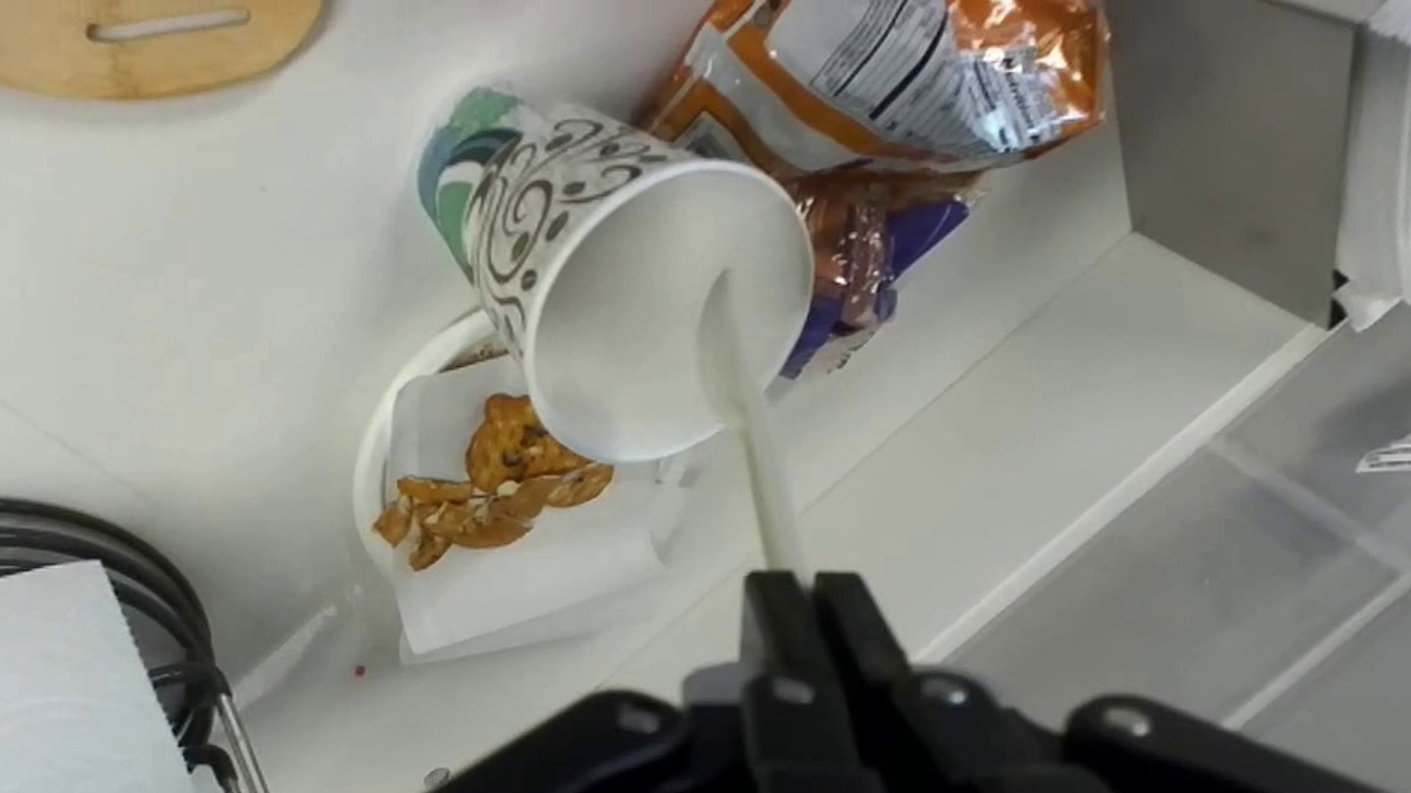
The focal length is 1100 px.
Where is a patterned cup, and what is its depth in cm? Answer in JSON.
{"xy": [599, 222], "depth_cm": 26.3}
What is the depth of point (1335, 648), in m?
0.44
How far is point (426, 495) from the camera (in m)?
0.41
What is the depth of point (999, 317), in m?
0.54
